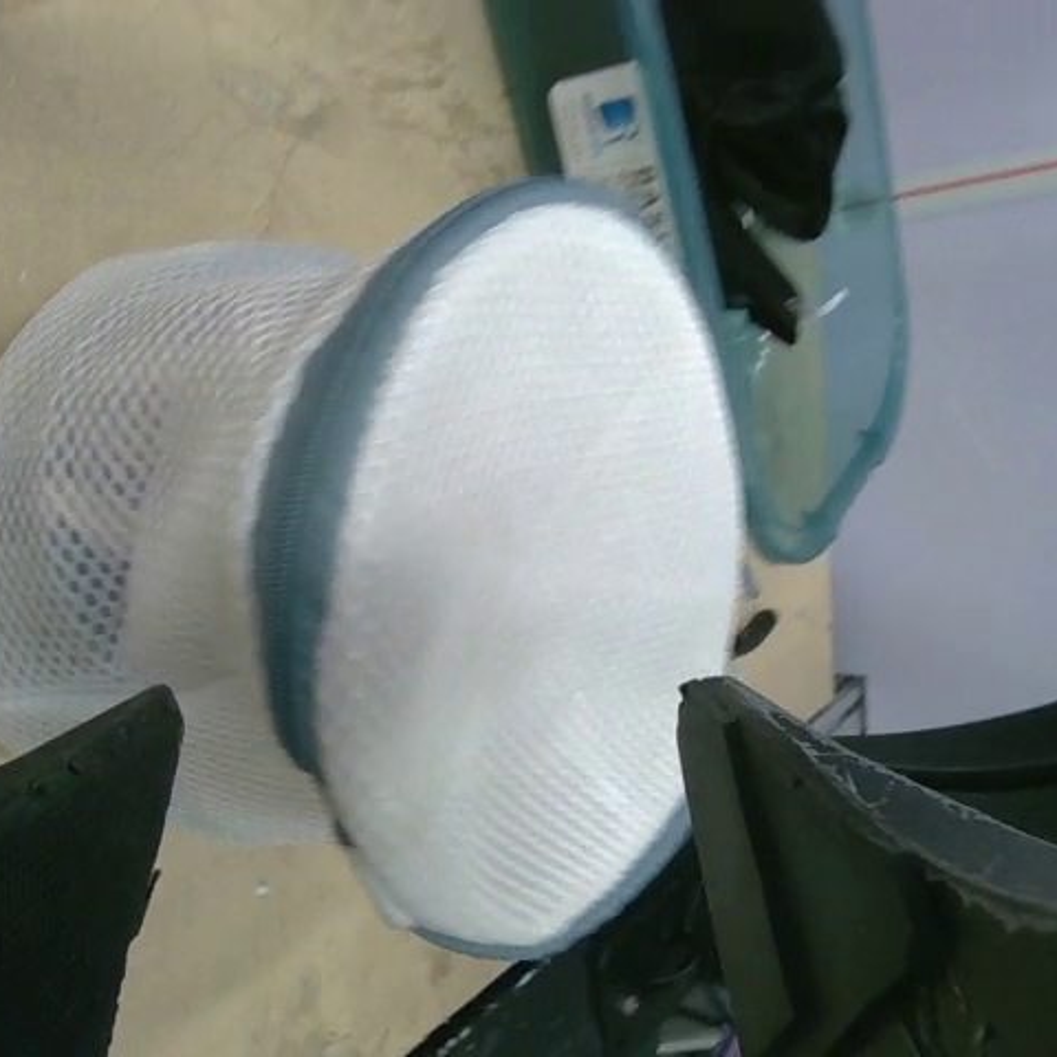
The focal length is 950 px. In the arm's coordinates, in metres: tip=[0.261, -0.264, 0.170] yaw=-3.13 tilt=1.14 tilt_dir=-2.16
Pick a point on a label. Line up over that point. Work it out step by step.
Label: at (600, 104)
Going straight down, the gripper lands at: (385, 689)
Error right in the image ≈ 0.196 m
Error up in the image ≈ 0.197 m
Image right, in the arm's axes = (cos(yaw), sin(yaw)) = (cos(-3.13), sin(-3.13)) = (-1.000, -0.012)
Image up, in the arm's axes = (-sin(yaw), cos(yaw)) = (0.012, -1.000)
Move = error right × image right + error up × image up = 0.196 × (-1.000, -0.012) + 0.197 × (0.012, -1.000) = (-0.194, -0.199) m
New position = tip + move = (0.261, -0.264) + (-0.194, -0.199) = (0.067, -0.463) m
Length of the move = √((-0.194)² + (-0.199)²) = 0.278 m
Lined up to begin with (within 0.02 m)? 0.278 ≥ 0.02, so no
